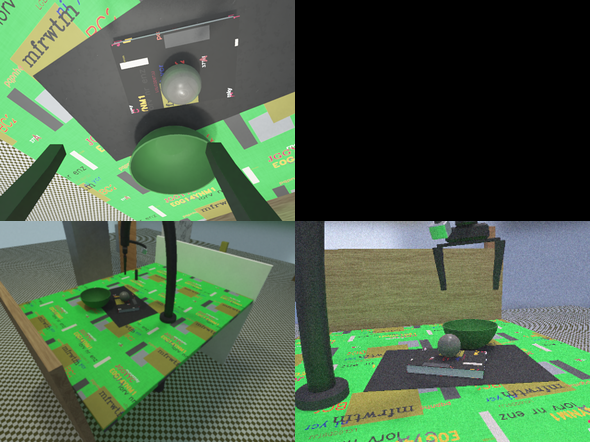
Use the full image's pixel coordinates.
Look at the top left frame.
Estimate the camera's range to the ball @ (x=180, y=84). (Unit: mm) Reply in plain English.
Seen from the camera, the ball @ (x=180, y=84) lies at a depth of 217 millimetres.

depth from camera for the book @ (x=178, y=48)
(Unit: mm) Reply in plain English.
From where the picture was taken, the book @ (x=178, y=48) is about 245 millimetres away.

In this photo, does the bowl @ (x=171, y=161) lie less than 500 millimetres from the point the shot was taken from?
yes

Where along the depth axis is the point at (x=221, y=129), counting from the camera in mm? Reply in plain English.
The range from the camera to the point at (x=221, y=129) is 350 millimetres.

